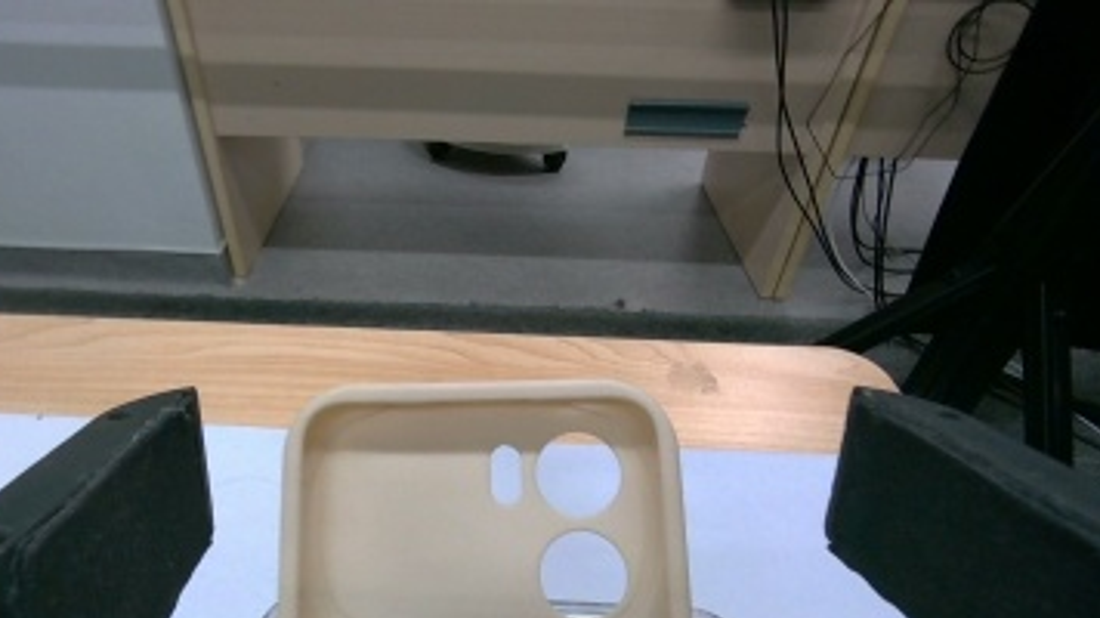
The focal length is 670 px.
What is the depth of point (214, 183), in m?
1.351
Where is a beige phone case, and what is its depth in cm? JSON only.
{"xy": [486, 570], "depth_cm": 14.1}
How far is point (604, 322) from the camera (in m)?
1.389
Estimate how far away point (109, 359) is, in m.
0.344
